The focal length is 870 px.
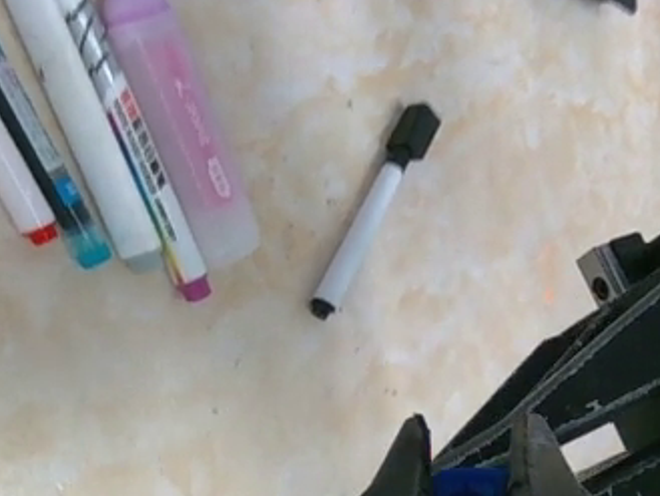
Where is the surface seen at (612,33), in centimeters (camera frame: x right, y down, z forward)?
(17.1, -13.0, 51.5)

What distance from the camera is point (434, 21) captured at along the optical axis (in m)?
0.40

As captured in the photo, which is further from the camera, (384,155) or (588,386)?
(384,155)

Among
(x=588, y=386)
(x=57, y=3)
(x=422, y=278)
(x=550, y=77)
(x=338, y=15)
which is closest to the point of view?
(x=588, y=386)

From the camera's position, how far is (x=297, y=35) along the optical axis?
338 millimetres

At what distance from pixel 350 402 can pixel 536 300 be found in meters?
0.14

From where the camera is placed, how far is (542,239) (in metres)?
0.45

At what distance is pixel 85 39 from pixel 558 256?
0.28 metres

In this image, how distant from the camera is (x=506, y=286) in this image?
1.396 ft

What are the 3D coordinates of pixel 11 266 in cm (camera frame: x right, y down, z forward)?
(-8.7, 0.6, 25.8)

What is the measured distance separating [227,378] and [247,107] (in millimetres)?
95

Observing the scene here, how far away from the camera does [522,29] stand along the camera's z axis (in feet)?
1.46

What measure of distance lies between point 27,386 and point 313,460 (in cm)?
11.4

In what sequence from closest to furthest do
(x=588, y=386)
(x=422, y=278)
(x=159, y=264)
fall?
(x=588, y=386) < (x=159, y=264) < (x=422, y=278)

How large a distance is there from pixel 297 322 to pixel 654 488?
0.642 feet

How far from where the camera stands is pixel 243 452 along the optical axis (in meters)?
0.31

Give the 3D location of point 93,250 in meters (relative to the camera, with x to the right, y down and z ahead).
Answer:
(-0.067, 0.001, 0.268)

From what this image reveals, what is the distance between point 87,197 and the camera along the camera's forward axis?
27.3 centimetres

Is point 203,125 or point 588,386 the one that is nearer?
point 588,386

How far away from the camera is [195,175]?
286mm

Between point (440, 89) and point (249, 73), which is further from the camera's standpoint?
point (440, 89)

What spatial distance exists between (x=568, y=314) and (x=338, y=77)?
20.0 cm

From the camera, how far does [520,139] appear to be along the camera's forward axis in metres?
0.44
